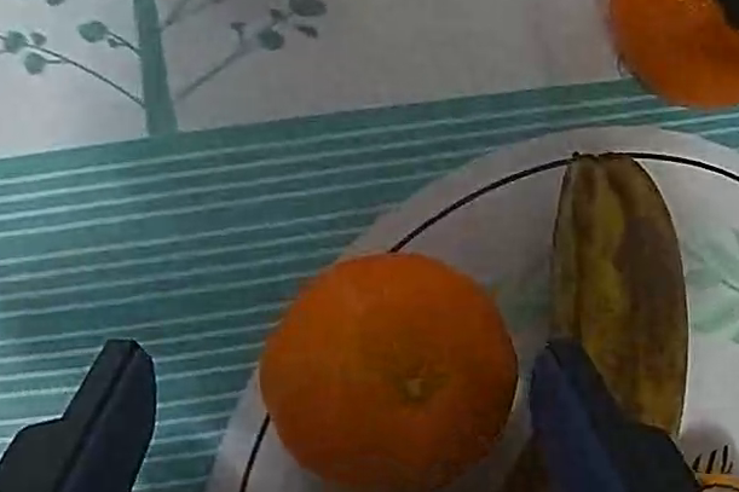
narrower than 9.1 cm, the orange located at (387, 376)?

Yes

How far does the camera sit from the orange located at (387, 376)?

The orange located at (387, 376) sits about 11.6 cm away.

